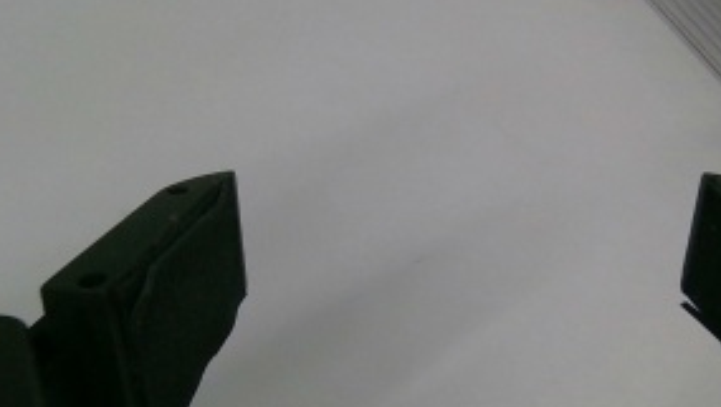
Depth ordering question: the spot at (479, 370) in front of the spot at (575, 193) relative to the camera?
A. No
B. Yes
B

From where this photo was taken, how far away is the spot at (542, 54)?
A. 284 millimetres
B. 150 millimetres
C. 539 millimetres
A

What's the camera depth reading for the spot at (489, 246)?
A. 231 millimetres
B. 146 millimetres
A

For this photo, is the spot at (320, 403) or the spot at (560, 74) closer to the camera?
A. the spot at (560, 74)
B. the spot at (320, 403)
B

